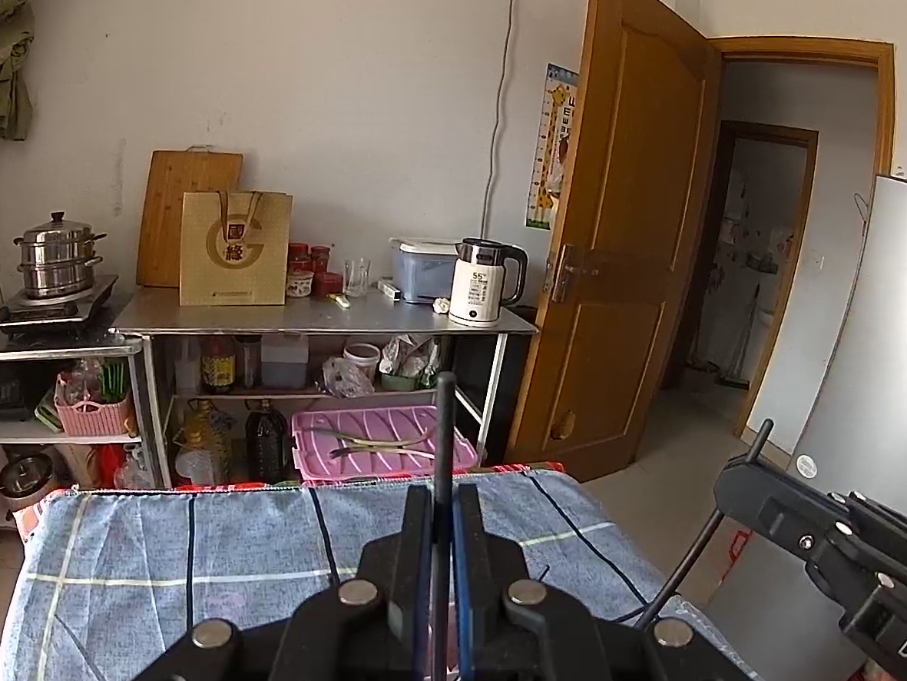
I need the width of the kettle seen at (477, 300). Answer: 0.21 meters.
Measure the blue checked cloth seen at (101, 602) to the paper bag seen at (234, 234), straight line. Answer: 1.03 meters.
